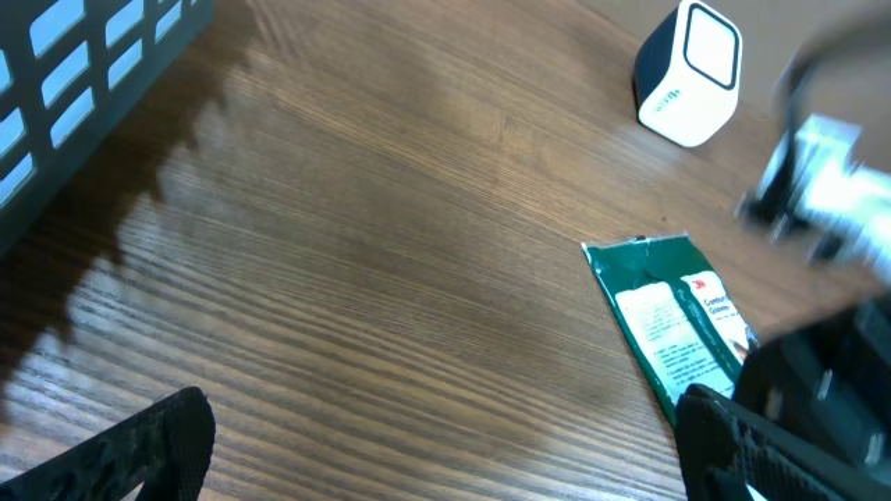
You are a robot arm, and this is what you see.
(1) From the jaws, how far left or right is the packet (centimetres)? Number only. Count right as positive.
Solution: +17.7
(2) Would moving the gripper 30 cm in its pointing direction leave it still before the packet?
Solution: nope
